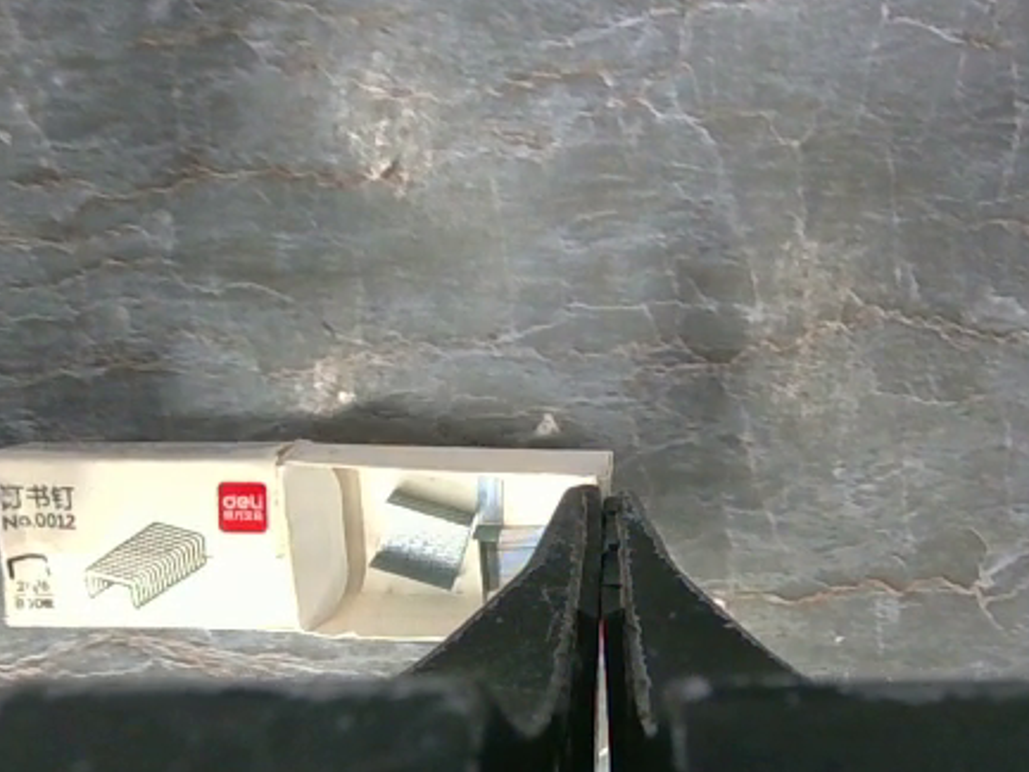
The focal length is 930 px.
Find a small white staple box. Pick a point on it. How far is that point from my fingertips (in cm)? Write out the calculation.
Where the fingertips would meet: at (600, 514), depth ≈ 14.9 cm
Small white staple box: at (376, 542), depth ≈ 16.4 cm
Ahead = object depth - fingertip depth = 16.4 - 14.9 = 1.5 cm
Right of the fingertips ≈ -4.0 cm
Down from the fingertips ≈ 0.7 cm
Straight-line distance = √(ahead² + right² + down²) = √(1.5² + (-4.0)² + 0.7²) = 4.3 cm
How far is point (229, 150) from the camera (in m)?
0.155
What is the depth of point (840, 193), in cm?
15.3
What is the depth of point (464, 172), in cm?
15.4
